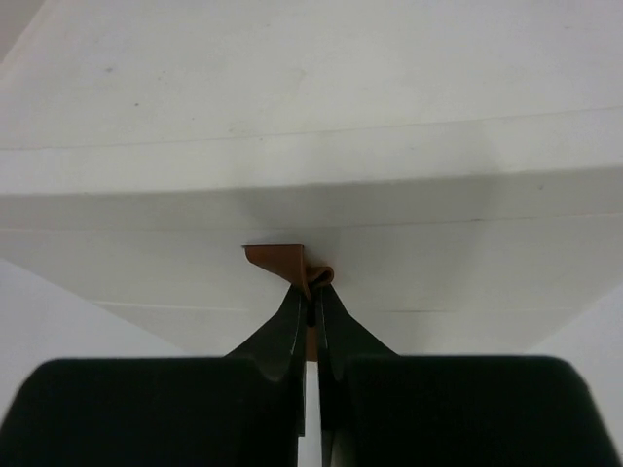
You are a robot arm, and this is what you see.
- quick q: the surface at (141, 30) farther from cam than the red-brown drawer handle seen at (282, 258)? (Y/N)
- Y
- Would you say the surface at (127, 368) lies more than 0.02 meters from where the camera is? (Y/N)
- Y
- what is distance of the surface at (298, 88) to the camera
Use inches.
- The surface at (298, 88) sits about 4.7 inches away.
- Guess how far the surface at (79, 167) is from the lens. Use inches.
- Close to 4.3 inches.
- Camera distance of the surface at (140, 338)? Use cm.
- It's 32.6 centimeters away.
